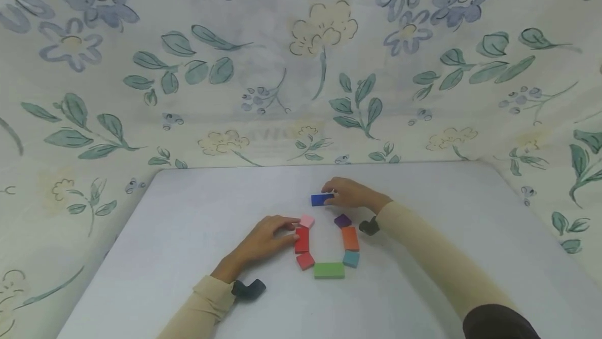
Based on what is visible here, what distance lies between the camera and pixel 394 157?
2.347 feet

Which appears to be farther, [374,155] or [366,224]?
[374,155]

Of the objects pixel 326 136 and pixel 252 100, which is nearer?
pixel 252 100

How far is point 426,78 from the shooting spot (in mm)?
535

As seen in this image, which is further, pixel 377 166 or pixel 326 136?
pixel 377 166

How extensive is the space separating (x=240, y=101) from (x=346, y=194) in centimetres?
33.8

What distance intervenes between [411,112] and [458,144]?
19.6cm

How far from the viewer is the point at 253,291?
469 mm

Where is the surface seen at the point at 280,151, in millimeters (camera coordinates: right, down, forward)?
(-57, -54, 691)

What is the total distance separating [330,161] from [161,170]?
19.47 inches

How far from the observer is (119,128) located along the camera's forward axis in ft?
1.898

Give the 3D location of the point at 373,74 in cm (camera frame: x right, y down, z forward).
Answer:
(16.1, -23.3, 53.7)

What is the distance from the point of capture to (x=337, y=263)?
1.673 feet

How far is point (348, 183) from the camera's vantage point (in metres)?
0.548

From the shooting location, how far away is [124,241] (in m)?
0.561

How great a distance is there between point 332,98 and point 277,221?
1.101 feet

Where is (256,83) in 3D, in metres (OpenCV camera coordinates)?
(-0.097, -0.208, 0.542)

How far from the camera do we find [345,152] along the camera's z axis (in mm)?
709

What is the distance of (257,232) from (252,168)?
27.8 cm

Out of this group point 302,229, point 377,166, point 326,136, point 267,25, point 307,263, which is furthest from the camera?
point 377,166

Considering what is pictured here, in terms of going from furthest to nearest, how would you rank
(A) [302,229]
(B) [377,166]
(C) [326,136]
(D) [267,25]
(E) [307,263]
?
(B) [377,166] → (C) [326,136] → (A) [302,229] → (E) [307,263] → (D) [267,25]

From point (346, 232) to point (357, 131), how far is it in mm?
289

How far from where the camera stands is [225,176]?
2.360 ft
